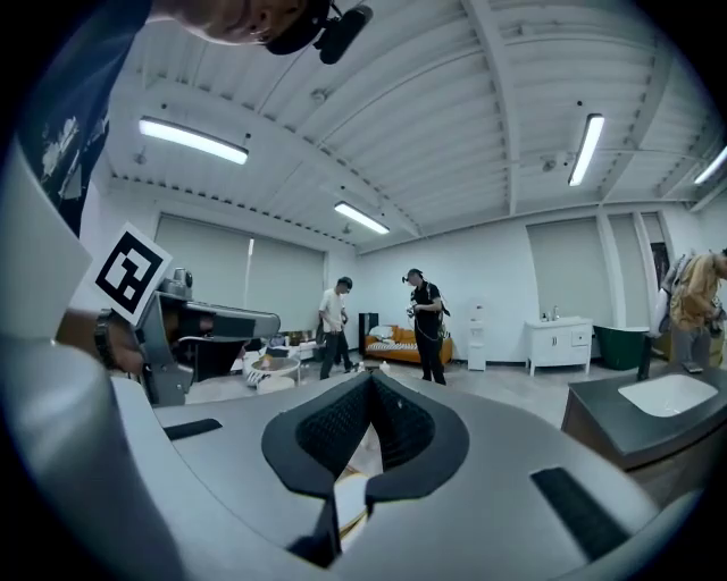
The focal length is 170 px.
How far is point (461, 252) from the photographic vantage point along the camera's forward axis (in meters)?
3.089

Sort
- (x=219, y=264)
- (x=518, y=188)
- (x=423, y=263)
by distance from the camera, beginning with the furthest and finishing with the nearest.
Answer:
(x=423, y=263) > (x=219, y=264) > (x=518, y=188)

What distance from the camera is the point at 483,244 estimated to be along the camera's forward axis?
2.845 meters

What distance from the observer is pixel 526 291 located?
234.5 cm

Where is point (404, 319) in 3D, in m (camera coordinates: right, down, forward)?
(0.702, 0.674, 3.741)

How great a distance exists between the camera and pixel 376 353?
3349 mm

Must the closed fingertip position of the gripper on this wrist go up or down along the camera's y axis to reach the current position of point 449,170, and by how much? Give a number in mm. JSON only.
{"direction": "up", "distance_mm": 1606}

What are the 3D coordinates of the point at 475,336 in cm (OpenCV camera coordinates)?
(170.4, 79.3, 257.7)

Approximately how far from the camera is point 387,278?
4090mm

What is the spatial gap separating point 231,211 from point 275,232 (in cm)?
89.6

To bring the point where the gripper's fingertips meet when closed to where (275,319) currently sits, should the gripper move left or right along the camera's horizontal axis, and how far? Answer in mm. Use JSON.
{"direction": "left", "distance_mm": 103}

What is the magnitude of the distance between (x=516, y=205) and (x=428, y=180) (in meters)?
1.765

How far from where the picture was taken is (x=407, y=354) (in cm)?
293.0

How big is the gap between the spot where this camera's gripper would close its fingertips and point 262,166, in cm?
262.0

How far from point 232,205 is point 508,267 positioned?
4937 mm

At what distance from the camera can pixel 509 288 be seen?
2522 mm

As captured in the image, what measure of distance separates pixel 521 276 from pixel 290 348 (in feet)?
14.232

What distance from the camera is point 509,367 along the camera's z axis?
2.332 meters

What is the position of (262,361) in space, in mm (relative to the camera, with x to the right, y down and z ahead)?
(-1395, 916, 1860)

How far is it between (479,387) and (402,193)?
299.6 cm

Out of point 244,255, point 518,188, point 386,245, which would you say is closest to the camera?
point 518,188

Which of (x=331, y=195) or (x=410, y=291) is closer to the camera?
(x=331, y=195)

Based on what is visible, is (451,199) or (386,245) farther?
(386,245)

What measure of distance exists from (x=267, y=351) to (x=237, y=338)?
121.28 inches

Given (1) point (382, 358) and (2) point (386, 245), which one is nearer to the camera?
(1) point (382, 358)

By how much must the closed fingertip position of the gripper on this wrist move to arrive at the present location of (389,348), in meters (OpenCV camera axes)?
(0.311, 1.105, 3.100)

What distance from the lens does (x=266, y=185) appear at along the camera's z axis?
2022 millimetres
